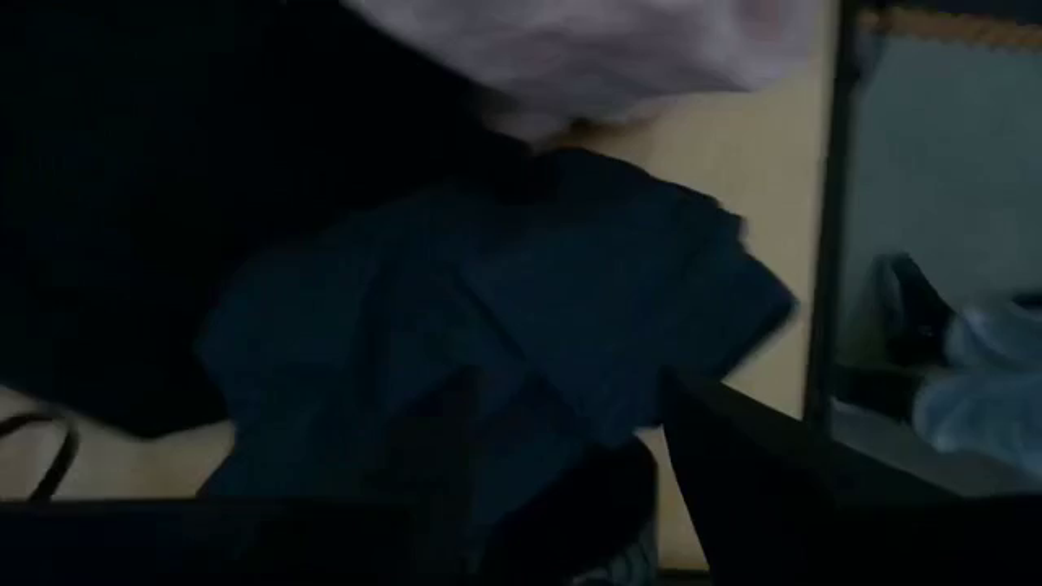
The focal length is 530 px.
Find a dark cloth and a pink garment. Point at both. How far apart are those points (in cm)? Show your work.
Dark cloth: at (595, 284), depth ≈ 20.5 cm
Pink garment: at (577, 57), depth ≈ 18.1 cm
Offset across the image ≈ 7.8 cm
Depth offset = 20.5 - 18.1 = 2.4 cm
Straight-line distance = sqrt(offset across the image^2 + depth offset^2) = sqrt(7.8^2 + 2.4^2) = 8.2 cm
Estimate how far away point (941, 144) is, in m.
1.400
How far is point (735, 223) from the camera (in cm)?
21.7
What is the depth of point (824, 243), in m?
0.349
